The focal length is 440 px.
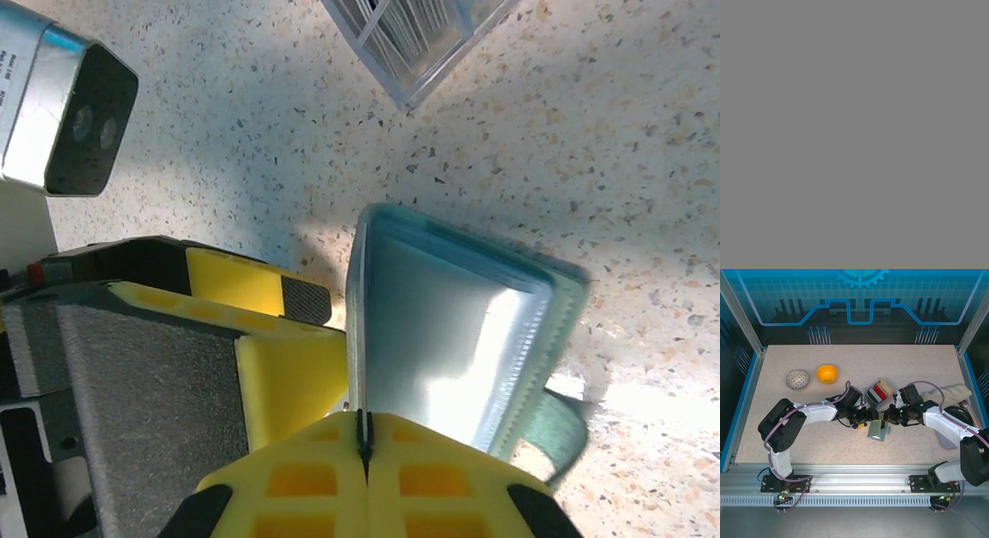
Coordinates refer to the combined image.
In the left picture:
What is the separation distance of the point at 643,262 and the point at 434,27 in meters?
0.094

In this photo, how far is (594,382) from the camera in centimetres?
13.8

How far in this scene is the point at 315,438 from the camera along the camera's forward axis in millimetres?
78

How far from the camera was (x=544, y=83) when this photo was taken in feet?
0.421

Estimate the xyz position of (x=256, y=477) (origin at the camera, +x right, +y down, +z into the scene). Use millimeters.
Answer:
(-16, 31, 66)

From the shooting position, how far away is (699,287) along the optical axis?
0.382ft

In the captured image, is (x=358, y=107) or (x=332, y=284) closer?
(x=358, y=107)

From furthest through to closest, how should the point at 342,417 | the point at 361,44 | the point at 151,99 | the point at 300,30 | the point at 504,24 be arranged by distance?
the point at 151,99 → the point at 300,30 → the point at 504,24 → the point at 361,44 → the point at 342,417

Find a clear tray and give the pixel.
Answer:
[419, 37]

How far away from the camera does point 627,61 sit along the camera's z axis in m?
0.115

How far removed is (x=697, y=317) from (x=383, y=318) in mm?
88

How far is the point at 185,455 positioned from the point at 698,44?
6.06 inches

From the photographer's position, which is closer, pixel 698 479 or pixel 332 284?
pixel 698 479

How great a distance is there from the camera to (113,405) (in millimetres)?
91

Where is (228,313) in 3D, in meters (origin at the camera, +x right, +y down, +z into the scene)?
(-0.033, 0.010, 0.108)

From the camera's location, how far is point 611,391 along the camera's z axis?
13.6 centimetres

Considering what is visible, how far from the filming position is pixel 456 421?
0.503 feet
